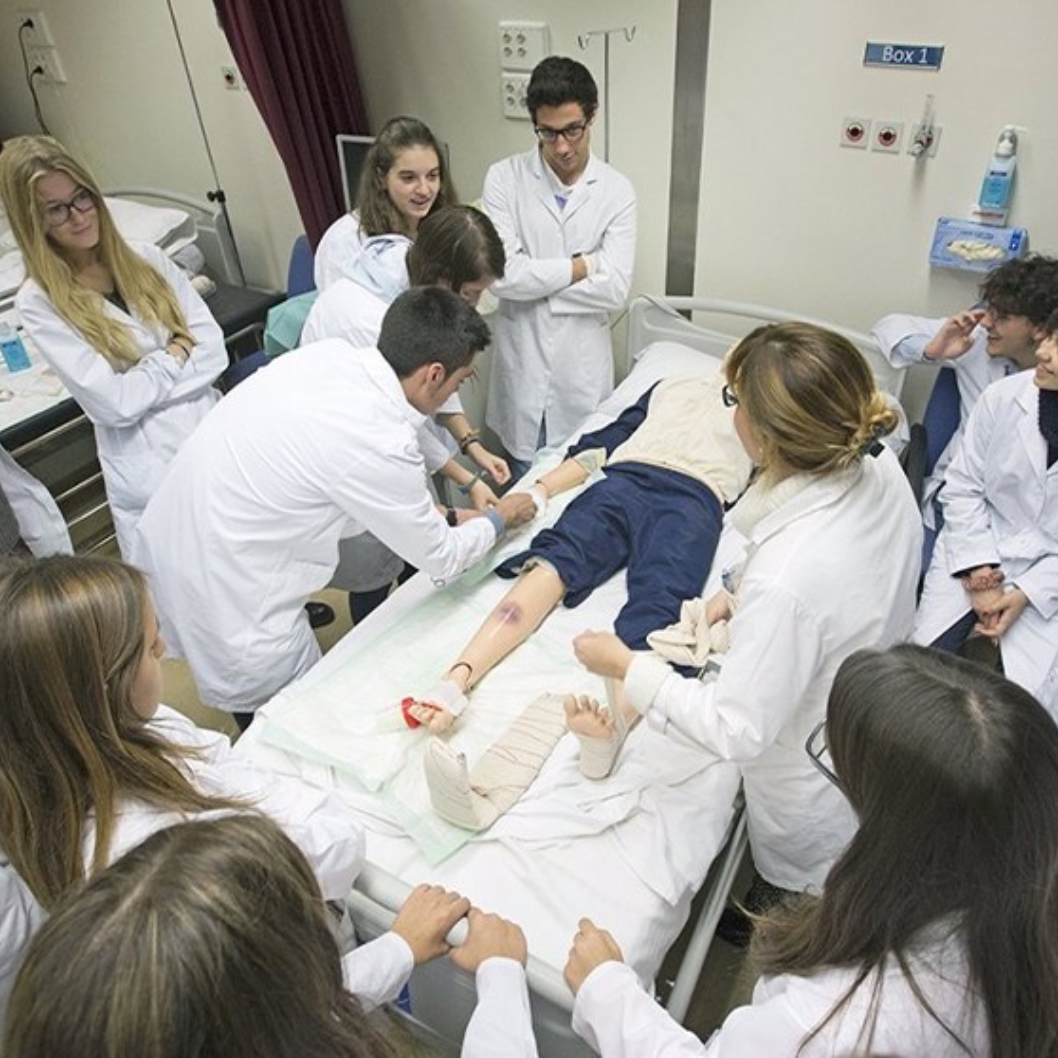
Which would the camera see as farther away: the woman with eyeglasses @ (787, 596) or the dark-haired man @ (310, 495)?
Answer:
dark-haired man
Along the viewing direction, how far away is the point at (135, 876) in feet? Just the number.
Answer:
2.7
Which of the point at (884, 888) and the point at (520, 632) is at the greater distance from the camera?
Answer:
point at (520, 632)
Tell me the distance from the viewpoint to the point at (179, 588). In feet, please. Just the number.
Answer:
5.9
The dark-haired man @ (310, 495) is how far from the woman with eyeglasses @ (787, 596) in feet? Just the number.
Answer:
2.9
